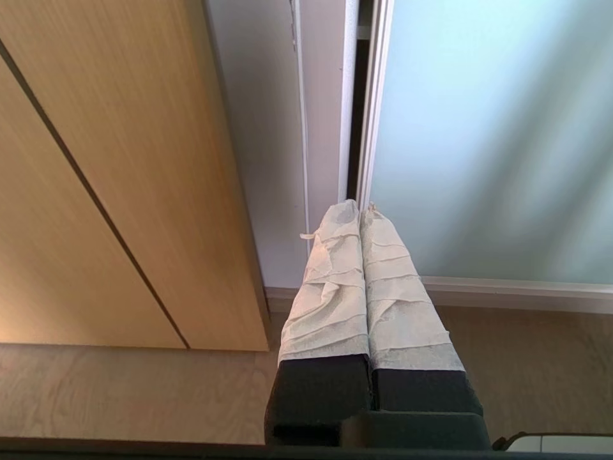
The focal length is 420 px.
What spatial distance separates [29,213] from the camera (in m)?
0.48

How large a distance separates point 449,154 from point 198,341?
0.51 m

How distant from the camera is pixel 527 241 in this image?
0.68 metres

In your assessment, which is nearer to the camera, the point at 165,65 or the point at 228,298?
the point at 165,65

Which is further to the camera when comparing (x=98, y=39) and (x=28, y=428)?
(x=28, y=428)

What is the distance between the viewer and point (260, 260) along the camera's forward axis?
71.6 cm

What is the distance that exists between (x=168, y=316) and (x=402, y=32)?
520 millimetres

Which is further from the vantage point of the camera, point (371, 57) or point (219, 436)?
point (219, 436)

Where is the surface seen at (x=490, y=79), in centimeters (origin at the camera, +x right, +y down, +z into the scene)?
(20.9, -17.0, 47.1)

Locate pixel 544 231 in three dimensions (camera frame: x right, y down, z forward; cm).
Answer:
(38.4, 0.3, 66.4)

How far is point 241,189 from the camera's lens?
470 mm

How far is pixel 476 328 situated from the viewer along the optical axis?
786 mm

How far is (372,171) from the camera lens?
58.7 cm

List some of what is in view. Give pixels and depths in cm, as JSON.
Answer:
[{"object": "floor", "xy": [576, 357], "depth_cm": 75.4}, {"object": "wooden panel", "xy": [66, 173], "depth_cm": 42.4}]

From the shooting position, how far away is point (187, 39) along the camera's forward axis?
30.7 centimetres

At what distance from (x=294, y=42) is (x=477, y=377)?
63.4 centimetres

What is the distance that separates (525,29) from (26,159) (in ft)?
1.70

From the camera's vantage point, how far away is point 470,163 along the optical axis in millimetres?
567
